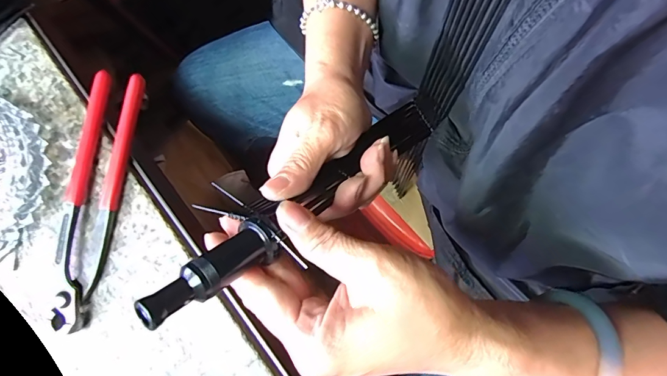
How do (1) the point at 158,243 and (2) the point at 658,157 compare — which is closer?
(2) the point at 658,157

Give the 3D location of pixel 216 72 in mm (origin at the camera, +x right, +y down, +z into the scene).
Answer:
(-138, -137, 458)

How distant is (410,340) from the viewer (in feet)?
0.54

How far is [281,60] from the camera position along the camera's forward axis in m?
0.45

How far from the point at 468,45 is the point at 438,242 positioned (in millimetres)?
209

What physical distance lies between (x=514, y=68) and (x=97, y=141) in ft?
0.99

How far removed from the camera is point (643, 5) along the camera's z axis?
0.403 ft

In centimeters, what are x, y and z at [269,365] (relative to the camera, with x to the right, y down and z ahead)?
(-4.6, 12.7, 27.8)

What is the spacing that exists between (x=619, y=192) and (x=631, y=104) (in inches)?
1.63

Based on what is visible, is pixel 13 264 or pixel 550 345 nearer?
pixel 550 345

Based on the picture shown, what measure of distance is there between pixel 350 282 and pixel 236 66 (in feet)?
1.16

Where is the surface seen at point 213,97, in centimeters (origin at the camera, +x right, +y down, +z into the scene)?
(-14.3, -10.7, 46.3)

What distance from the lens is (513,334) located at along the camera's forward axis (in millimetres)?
181

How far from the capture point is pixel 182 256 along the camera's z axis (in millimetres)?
292

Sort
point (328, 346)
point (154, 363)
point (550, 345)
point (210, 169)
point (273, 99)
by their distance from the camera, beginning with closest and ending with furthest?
point (328, 346)
point (550, 345)
point (154, 363)
point (273, 99)
point (210, 169)

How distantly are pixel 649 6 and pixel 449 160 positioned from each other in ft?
0.66

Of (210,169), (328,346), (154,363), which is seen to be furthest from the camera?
(210,169)

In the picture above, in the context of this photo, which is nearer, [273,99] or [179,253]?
[179,253]

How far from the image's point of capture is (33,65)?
12.80 inches

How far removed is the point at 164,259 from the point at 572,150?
277 millimetres

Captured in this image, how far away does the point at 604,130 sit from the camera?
17.9cm

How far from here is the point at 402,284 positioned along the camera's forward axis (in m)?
0.17

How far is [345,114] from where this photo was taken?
0.23 m
